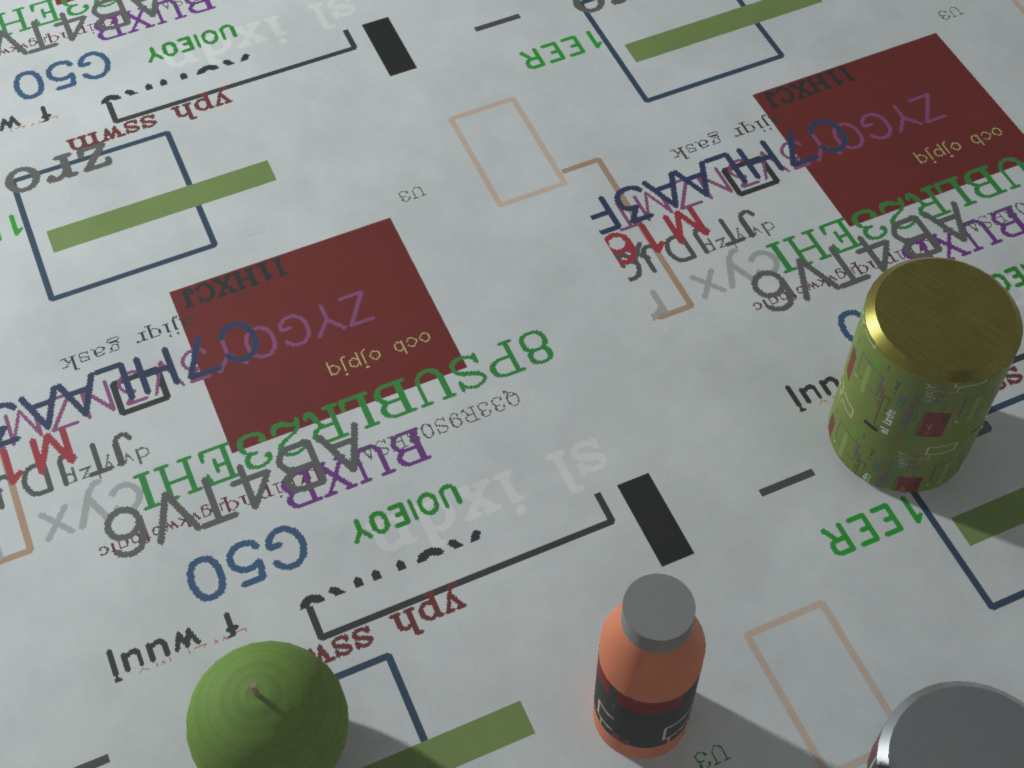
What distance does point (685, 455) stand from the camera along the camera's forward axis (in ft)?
2.55

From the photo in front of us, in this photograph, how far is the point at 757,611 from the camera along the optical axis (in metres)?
0.73

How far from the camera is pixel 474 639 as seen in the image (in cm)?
72.1

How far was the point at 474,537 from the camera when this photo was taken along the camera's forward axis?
2.467 ft

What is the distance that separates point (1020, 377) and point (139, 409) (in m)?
0.48

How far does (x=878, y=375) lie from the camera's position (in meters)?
0.70

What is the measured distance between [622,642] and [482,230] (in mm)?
326

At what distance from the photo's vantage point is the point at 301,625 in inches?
28.57

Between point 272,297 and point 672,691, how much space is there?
34.9cm

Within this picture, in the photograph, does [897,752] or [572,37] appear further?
[572,37]

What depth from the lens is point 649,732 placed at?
65.7cm

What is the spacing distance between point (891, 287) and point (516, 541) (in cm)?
22.5

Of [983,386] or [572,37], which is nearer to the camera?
[983,386]

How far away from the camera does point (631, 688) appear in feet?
2.04

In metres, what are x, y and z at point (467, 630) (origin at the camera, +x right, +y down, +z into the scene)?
(-0.022, 0.122, 0.723)

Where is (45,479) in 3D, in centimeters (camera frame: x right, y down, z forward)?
(-24.6, 5.0, 77.3)

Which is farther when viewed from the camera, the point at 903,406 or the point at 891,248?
the point at 891,248

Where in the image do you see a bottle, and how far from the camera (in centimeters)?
(648, 668), 61.1 centimeters
